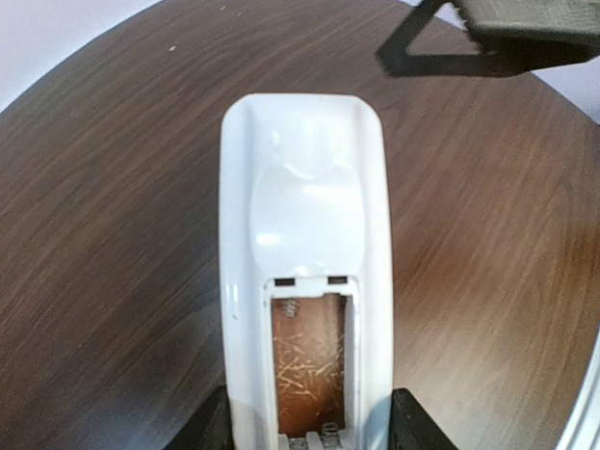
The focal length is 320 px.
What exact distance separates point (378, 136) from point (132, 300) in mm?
195

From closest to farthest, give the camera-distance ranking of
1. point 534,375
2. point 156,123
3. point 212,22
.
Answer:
point 534,375 → point 156,123 → point 212,22

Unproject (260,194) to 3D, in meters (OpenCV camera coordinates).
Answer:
(-0.010, -0.008, 0.084)

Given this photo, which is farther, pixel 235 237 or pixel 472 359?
pixel 472 359

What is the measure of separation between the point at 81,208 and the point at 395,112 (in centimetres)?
29.6

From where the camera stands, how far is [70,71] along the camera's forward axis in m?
0.328

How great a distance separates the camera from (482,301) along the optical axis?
206 millimetres

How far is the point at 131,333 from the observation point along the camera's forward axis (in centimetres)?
19.2

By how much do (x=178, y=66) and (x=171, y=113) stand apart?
0.081 meters

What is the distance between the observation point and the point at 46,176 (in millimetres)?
250

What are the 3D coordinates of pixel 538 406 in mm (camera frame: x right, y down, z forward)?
(177, 133, 168)

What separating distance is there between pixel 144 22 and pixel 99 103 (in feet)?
0.592

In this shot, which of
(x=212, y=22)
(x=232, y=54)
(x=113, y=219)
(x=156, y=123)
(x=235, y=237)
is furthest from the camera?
(x=212, y=22)

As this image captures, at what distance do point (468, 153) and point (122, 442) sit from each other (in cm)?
36.1

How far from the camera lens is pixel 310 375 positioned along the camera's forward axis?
0.283ft

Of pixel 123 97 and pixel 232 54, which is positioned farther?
pixel 232 54

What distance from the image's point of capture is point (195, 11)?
0.382 meters

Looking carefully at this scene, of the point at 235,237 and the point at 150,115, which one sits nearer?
the point at 235,237

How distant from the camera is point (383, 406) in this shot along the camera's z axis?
7.9 cm

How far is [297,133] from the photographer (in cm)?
8.8

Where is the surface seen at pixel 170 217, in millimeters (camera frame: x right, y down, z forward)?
(-97, -6, 232)

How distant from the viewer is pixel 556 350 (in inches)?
7.35

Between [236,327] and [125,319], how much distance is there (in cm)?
16.0
